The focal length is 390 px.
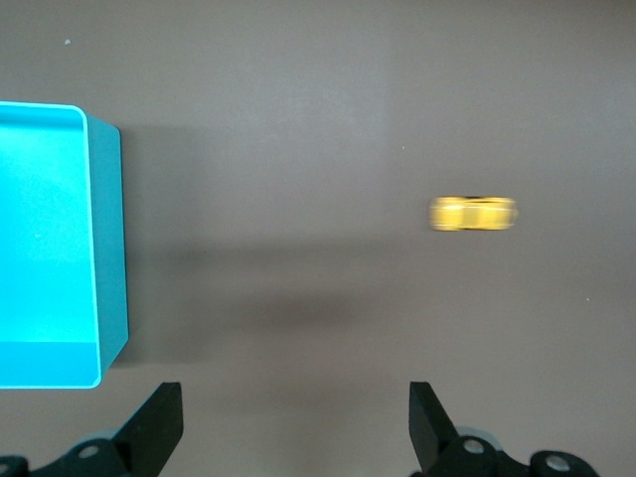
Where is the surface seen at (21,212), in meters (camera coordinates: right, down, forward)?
(-0.401, -0.041, 0.511)

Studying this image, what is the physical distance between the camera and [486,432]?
62.3 centimetres

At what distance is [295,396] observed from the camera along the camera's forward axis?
587mm

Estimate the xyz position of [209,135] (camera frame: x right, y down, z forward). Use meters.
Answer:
(-0.148, -0.141, 0.506)

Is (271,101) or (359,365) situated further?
(359,365)

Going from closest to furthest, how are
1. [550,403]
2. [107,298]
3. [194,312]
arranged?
[107,298], [194,312], [550,403]

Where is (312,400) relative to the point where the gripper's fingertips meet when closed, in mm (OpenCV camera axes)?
(-3, 181, 427)

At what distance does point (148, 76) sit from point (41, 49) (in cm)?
13.0

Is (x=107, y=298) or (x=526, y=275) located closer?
(x=107, y=298)

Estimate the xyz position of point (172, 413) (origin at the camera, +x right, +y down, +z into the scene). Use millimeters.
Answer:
(-55, 63, 141)

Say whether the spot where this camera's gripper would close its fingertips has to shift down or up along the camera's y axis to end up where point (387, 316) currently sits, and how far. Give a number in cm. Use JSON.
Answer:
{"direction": "down", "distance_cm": 4.7}

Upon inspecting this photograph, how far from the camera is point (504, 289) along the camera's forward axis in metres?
0.578

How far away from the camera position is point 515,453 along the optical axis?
2.086ft

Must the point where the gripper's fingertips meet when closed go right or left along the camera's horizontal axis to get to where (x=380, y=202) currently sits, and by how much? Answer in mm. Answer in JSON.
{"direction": "right", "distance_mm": 93}

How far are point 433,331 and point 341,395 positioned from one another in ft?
0.565

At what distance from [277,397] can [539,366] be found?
41.5 cm

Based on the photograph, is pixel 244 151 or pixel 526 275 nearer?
pixel 244 151

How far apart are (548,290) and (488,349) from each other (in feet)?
0.417

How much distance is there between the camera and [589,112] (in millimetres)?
536

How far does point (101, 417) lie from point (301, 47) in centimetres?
60.3

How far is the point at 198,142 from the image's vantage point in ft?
1.664

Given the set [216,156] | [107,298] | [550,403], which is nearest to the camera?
[107,298]

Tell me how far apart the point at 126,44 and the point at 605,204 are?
2.287 feet

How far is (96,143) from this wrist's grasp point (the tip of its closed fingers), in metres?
0.394

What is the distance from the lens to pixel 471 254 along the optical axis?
0.564m

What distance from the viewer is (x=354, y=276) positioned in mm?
558

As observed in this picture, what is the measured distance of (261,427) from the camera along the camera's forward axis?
1.947ft
